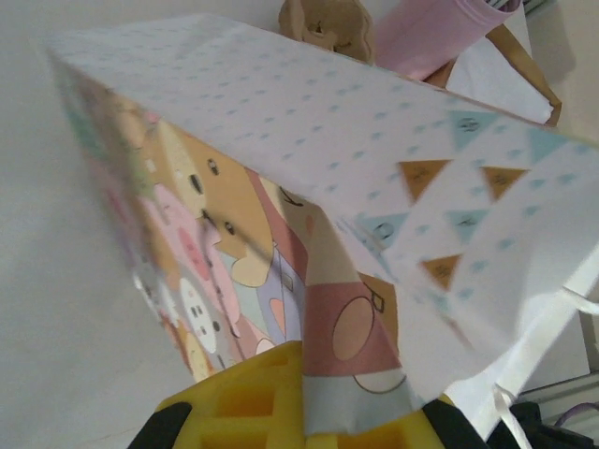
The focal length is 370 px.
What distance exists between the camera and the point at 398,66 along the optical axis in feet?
1.646

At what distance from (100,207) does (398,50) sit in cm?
40.7

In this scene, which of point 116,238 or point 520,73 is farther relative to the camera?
point 520,73

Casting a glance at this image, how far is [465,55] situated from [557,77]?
31.1cm

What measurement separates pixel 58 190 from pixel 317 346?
337mm

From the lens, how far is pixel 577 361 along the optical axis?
1.967 ft

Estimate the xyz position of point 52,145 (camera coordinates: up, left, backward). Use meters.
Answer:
(0.070, 0.220, -0.324)

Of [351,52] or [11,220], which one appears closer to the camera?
[11,220]

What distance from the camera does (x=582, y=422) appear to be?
575 mm

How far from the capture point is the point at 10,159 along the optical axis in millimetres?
309

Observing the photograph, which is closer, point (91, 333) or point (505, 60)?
point (91, 333)

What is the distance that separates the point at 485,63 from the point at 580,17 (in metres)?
0.298

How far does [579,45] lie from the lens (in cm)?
69.2

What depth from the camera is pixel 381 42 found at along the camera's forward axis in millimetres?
500

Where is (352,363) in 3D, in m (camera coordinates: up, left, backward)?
(-0.023, -0.009, -0.062)

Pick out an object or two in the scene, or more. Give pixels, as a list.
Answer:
- bag (281, 187)

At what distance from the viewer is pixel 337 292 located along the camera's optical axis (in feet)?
0.224

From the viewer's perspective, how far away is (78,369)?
0.993 feet
